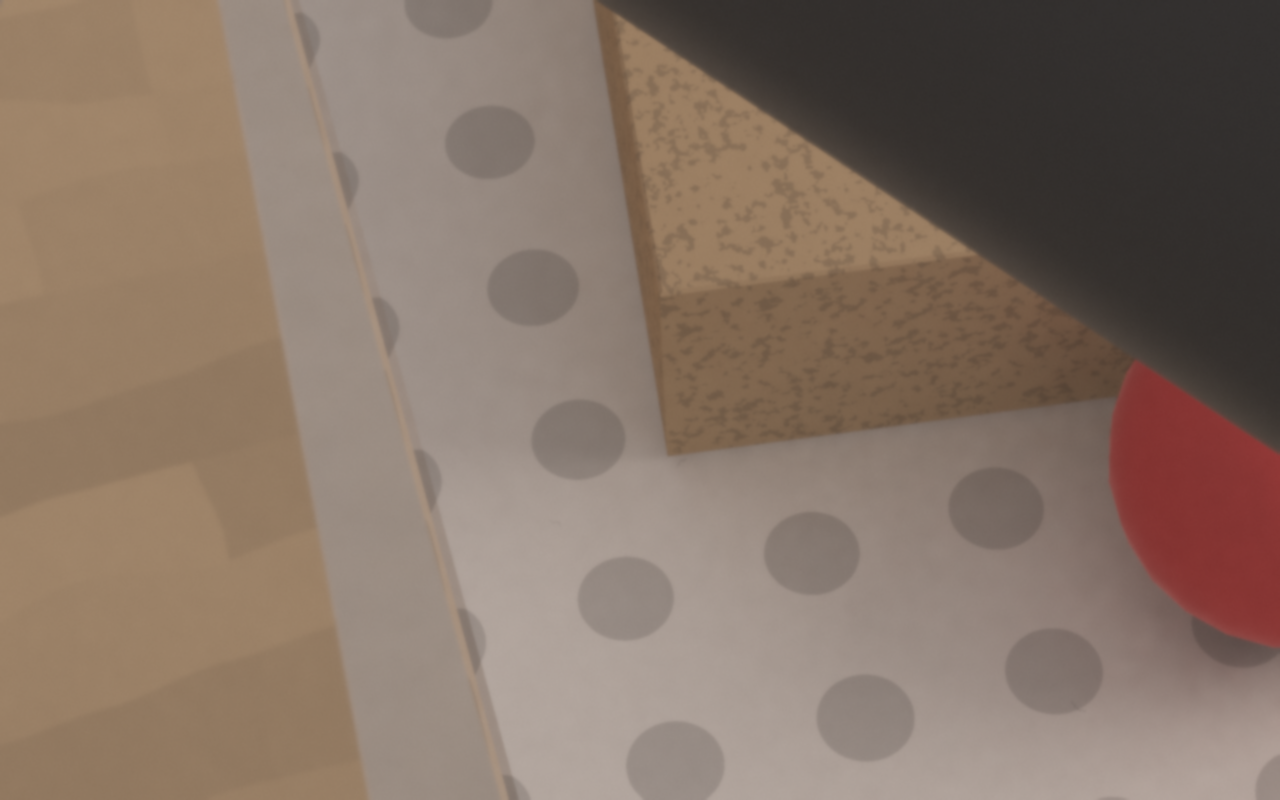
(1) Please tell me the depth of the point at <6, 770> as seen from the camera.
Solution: About 74.4 in.
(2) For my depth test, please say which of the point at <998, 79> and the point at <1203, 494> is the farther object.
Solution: The point at <1203, 494>.
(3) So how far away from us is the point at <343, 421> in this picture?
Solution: About 55.2 in.
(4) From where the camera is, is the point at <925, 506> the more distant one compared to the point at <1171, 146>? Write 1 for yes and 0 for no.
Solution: 1
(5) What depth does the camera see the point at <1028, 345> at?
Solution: About 37.1 in.
